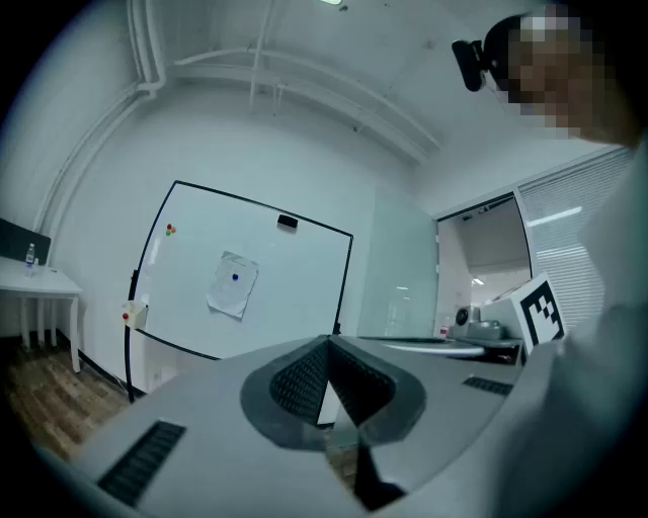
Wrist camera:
Query: Distance to the surface at <421, 214> exceeds distance to the surface at <321, 230> by how much?
Options: 1.2 m | 0.6 m
Result: 0.6 m
Query: What is the distance between the surface at <421, 214> and the surface at <412, 155>, measured point to point?
Options: 1.2 m | 4.7 m | 2.4 m | 9.3 m
Result: 1.2 m
Query: Along the viewing direction, how far away is the surface at <288, 236>?
Options: 0.4 m | 0.9 m | 0.2 m | 0.1 m
Result: 0.9 m
Query: Please tell me the depth of the surface at <443, 251> as seen from the camera.
Options: 1.5 m | 5.3 m | 2.3 m | 3.5 m
Result: 1.5 m
Query: How far back from the lens is the surface at <434, 181>?
Options: 1.7 m | 2.6 m
Result: 1.7 m
